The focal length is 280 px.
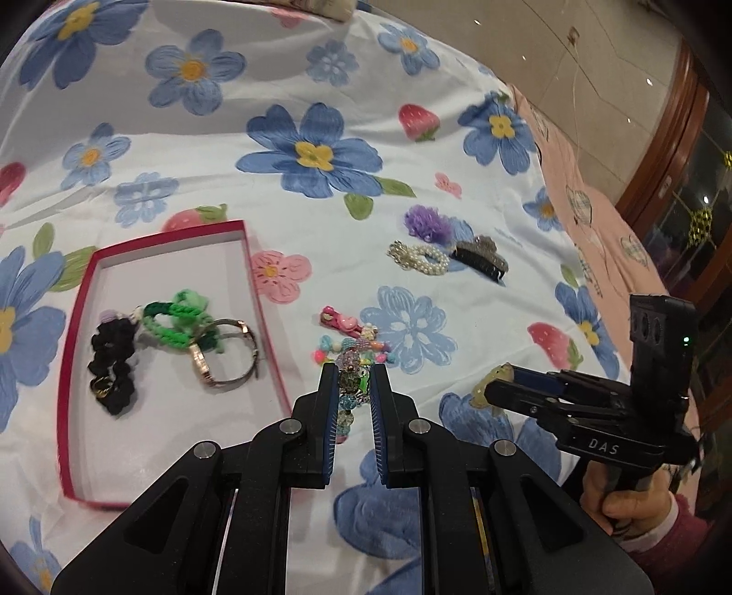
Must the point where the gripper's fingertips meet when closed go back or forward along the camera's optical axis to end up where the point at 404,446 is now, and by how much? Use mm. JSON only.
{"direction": "back", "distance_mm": 56}

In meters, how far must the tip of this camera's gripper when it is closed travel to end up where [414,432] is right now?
0.06

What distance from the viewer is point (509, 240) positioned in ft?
1.67

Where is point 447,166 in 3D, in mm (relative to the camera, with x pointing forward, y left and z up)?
(604, -231, 328)

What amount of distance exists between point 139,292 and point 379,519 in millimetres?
315

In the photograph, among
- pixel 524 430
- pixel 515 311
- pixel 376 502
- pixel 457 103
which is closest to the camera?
pixel 376 502

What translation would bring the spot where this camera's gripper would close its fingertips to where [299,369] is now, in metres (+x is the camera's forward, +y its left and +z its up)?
(0.112, 0.047, -0.025)

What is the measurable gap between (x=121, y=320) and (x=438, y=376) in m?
0.31

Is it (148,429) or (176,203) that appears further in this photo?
(176,203)

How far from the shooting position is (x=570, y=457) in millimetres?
224

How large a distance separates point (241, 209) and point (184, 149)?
7.51 inches

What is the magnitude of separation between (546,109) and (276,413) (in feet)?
4.86

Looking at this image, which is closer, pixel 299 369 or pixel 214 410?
pixel 214 410

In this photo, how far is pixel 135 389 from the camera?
0.604 feet

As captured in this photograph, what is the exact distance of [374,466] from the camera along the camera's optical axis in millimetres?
187

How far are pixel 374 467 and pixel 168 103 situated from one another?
577 millimetres

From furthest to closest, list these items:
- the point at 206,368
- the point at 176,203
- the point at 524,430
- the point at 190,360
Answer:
the point at 176,203 > the point at 524,430 > the point at 190,360 > the point at 206,368

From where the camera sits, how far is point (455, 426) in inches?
8.82

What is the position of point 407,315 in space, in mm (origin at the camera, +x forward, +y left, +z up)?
(313, -62, -16)

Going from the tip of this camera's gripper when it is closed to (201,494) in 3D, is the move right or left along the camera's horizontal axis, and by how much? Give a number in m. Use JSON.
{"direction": "left", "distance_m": 0.035}

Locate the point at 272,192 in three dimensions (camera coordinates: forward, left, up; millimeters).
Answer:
(386, 119, 161)

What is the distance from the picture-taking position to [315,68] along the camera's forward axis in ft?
1.35

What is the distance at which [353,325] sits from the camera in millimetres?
280

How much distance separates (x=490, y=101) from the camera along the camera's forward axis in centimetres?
56.4

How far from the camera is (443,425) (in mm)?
218

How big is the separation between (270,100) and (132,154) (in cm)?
26.6

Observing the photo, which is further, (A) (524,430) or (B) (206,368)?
(A) (524,430)
